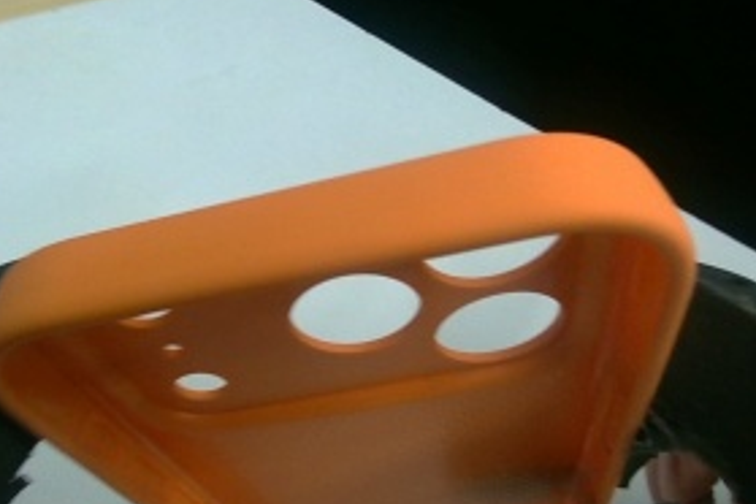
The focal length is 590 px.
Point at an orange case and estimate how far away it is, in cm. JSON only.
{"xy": [367, 443], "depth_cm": 11.0}
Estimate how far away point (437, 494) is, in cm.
12.4
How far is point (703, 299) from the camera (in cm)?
7.4
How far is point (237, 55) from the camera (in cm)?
38.8
